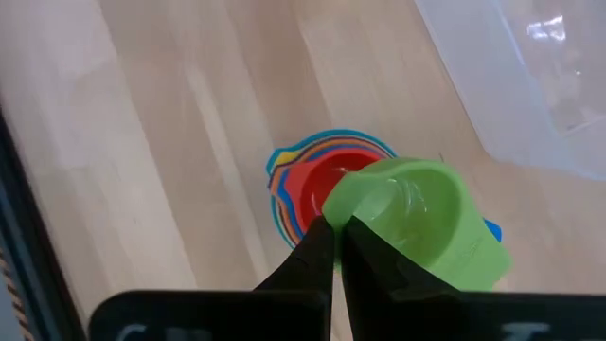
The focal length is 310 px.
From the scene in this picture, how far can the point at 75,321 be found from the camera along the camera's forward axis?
0.778 feet

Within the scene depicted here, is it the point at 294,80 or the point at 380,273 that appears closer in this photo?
the point at 380,273

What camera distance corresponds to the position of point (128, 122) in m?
0.238

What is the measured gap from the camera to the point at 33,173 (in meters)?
0.237

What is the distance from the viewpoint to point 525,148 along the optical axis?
23.8cm

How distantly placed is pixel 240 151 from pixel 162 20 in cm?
11.9

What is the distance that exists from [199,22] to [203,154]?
4.11 inches

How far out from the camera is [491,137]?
0.238m

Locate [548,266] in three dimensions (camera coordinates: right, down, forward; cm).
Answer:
(18.8, 7.2, 23.5)

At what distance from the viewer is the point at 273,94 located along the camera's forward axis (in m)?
0.240

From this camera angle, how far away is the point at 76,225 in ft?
0.782

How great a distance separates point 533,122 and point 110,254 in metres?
0.348

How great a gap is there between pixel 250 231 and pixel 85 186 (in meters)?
0.134

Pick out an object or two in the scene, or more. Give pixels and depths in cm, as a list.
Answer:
- green cup (417,220): 12.9 cm

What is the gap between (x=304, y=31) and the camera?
0.787 ft

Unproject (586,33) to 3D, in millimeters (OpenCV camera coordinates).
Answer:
(221, -111, 240)

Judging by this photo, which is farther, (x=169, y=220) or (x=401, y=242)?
(x=169, y=220)
